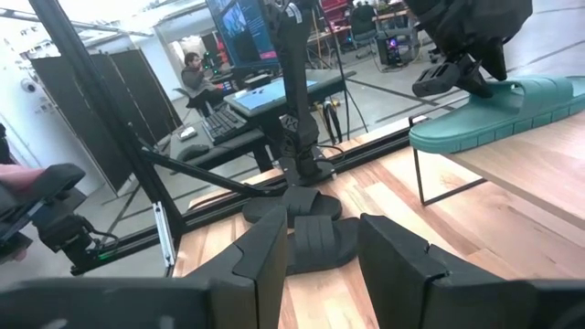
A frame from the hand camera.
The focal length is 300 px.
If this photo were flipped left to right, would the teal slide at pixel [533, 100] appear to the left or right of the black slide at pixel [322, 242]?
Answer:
Left
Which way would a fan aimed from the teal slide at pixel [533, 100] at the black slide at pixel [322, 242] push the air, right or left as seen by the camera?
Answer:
Left
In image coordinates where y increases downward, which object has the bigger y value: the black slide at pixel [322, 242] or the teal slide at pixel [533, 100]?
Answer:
The black slide
